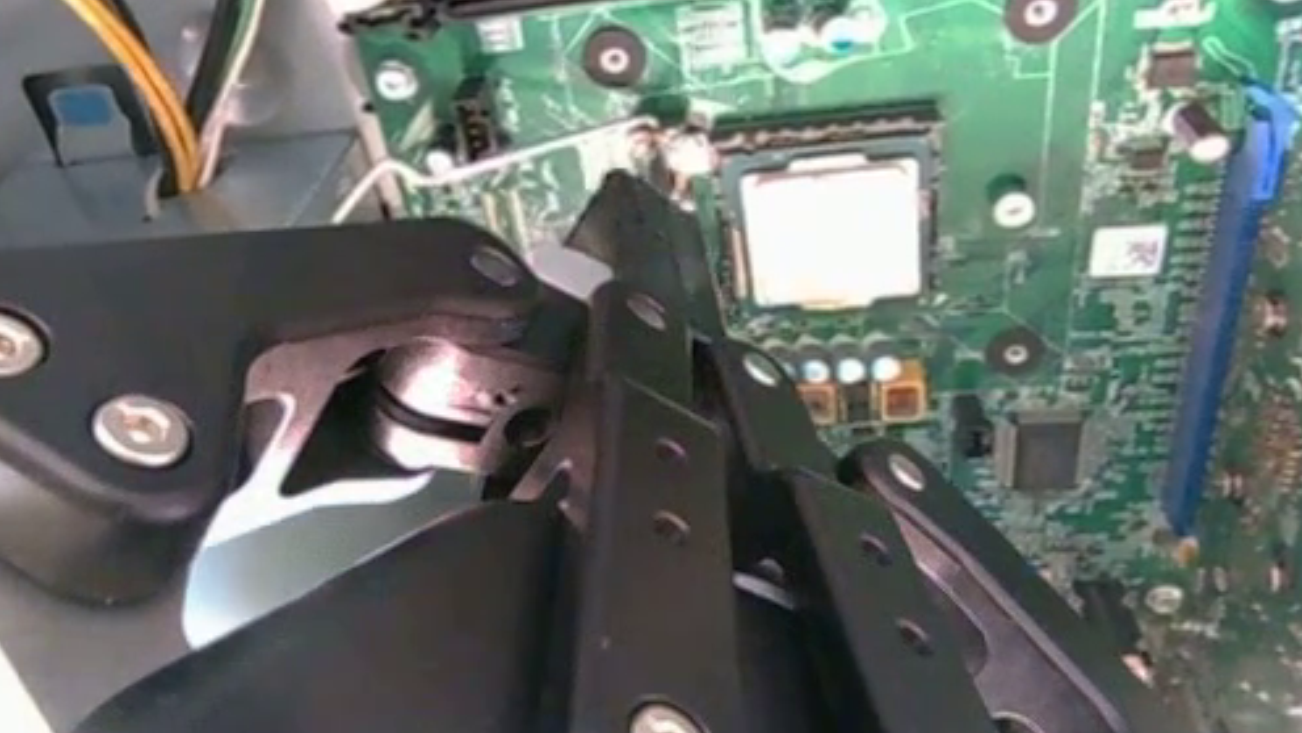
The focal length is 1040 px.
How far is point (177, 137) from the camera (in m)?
0.197
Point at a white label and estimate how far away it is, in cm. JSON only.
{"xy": [1122, 250], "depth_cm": 20.4}
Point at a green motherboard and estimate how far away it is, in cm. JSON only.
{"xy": [959, 132], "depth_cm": 19.5}
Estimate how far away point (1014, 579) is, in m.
0.111
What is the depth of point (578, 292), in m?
0.129
